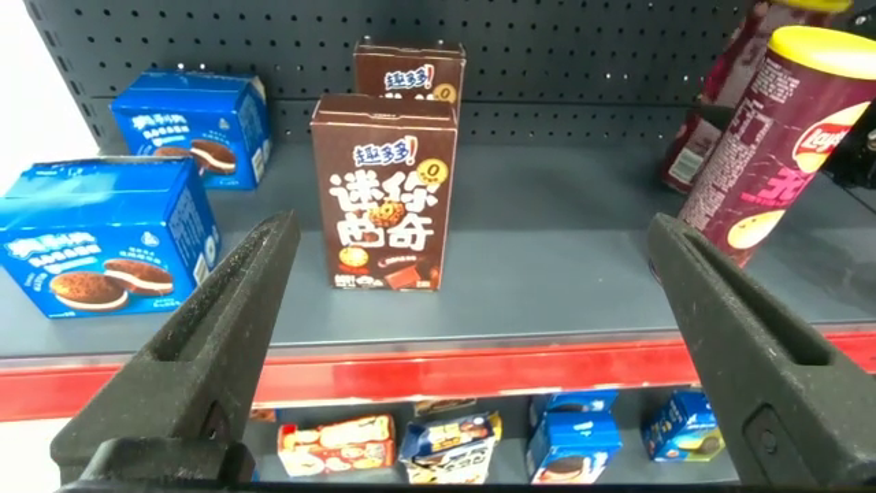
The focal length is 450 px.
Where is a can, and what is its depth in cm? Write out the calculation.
Location: (810, 91)
Endpoints: (741, 102), (820, 163)
Apparent span = sqrt((820 - 741)**2 + (163 - 102)**2) = 100 px
Real span ~ 6.5 cm
Depth = focal length * real span / apparent span = 450 * 6.5 / 100 = 29.2 cm
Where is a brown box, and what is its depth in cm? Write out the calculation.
Location: (385, 138)
Endpoints: (318, 190), (450, 194)
Apparent span = sqrt((450 - 318)**2 + (194 - 190)**2) = 132 px
Real span ~ 8.9 cm
Depth = focal length * real span / apparent span = 450 * 8.9 / 132 = 30.3 cm
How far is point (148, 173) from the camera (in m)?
0.313
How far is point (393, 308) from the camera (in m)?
0.360
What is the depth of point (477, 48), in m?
0.481
